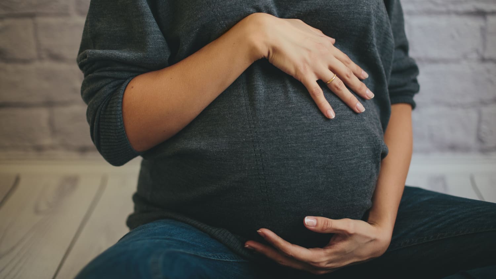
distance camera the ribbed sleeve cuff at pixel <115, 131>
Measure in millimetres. It's roughly 580 mm from the lens.
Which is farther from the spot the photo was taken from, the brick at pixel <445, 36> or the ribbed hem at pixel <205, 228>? The brick, by depth.
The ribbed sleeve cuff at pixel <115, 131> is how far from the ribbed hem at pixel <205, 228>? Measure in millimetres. ~168 mm
